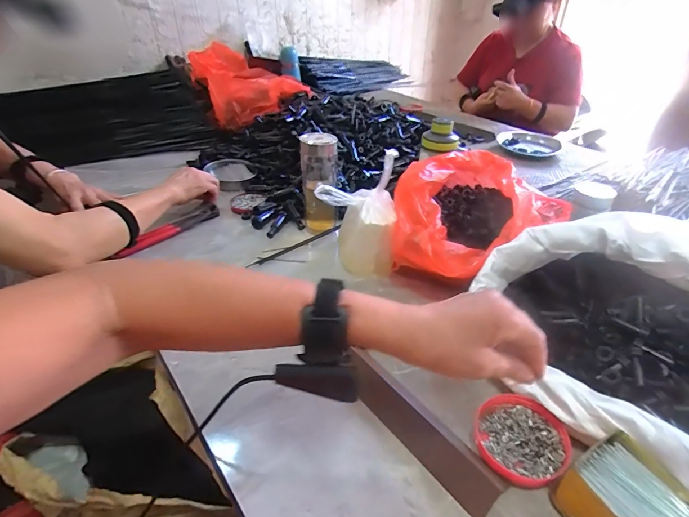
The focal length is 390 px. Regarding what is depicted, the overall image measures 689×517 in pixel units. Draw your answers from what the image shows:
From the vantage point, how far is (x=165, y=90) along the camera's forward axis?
4.035 ft

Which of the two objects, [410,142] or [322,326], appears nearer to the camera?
[322,326]

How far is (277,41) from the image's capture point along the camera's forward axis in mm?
1579

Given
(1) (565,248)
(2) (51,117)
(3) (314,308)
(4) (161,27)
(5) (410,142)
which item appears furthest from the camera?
(4) (161,27)

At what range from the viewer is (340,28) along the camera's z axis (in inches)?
67.92

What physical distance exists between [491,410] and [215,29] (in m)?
1.553

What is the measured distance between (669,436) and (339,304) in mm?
306

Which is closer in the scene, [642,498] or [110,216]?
[642,498]

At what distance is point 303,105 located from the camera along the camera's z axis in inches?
43.36

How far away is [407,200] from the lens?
1.971 ft

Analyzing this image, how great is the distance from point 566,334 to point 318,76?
1479 millimetres

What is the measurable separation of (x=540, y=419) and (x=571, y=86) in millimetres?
1429

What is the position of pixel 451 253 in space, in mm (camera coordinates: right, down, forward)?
(154, -7, 551)

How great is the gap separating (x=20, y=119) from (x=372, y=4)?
1.412 m

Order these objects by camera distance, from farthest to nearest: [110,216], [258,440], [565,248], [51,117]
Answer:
[51,117] → [110,216] → [565,248] → [258,440]

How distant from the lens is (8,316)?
0.839 ft

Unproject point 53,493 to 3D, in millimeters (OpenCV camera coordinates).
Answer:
(-396, 321, 564)

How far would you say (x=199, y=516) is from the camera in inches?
23.95

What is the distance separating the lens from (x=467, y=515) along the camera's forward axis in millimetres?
352

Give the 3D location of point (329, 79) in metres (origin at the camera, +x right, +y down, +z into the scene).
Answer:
(-0.059, -0.742, 1.629)

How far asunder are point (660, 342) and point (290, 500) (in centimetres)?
41.3

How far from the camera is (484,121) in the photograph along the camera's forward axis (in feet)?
4.499

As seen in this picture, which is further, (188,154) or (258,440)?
(188,154)
